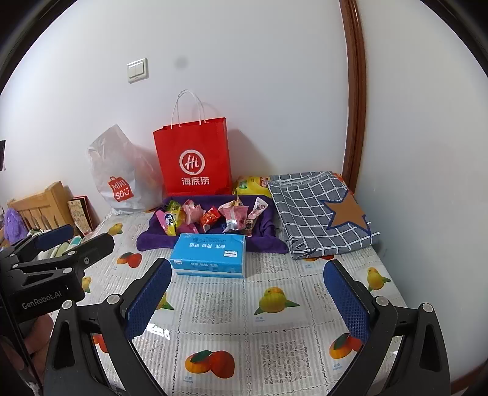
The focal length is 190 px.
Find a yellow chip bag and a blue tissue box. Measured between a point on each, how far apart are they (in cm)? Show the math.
Yellow chip bag: at (253, 185), depth ≈ 64.0 cm
Blue tissue box: at (200, 255), depth ≈ 36.6 cm
Difference across the image ≈ 20.7 cm
Depth difference = 64.0 − 36.6 = 27.4 cm
Straight-line distance = √(difference across the image² + depth difference²) = √(20.7² + 27.4²) = 34.3 cm
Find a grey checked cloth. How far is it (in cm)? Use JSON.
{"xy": [297, 193], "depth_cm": 60.3}
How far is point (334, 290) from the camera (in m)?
0.093
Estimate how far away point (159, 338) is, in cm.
25.3
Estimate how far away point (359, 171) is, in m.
0.647
